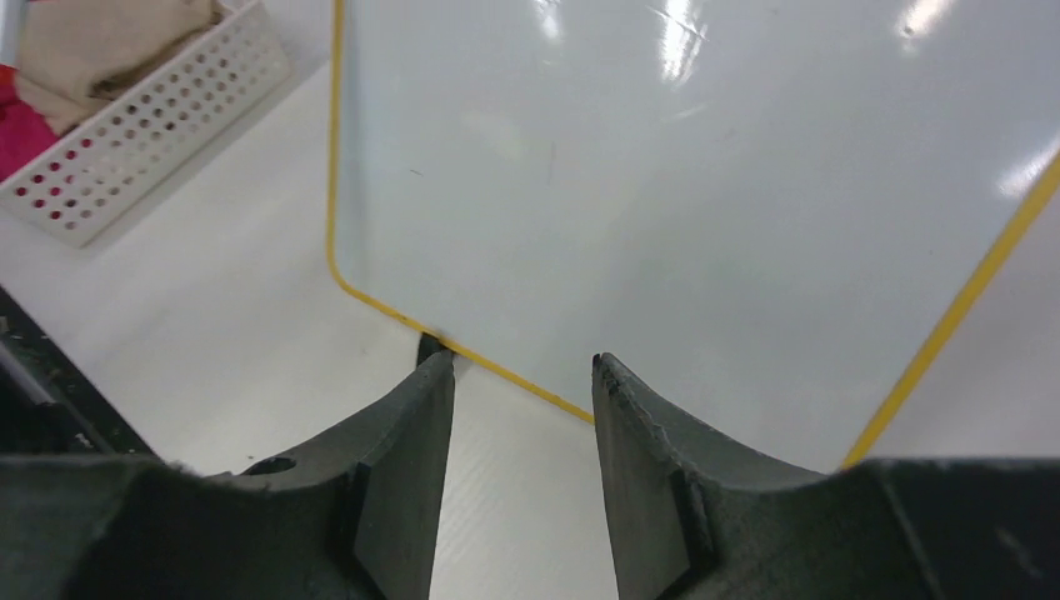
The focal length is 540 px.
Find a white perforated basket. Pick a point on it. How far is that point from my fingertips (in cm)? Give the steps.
Where the fingertips would meet: pixel (521, 362), depth: about 15.0 cm
White perforated basket: pixel (86, 180), depth: about 45.8 cm
Ahead = object depth - fingertip depth = 45.8 - 15.0 = 30.8 cm
Right of the fingertips: about -37.5 cm
Down from the fingertips: about -12.0 cm
Distance = sqrt(ahead^2 + right^2 + down^2) = sqrt(30.8^2 + (-37.5)^2 + (-12.0)^2) = 50.0 cm
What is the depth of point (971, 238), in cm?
20.7
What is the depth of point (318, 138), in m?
0.515
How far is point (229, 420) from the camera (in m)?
0.387
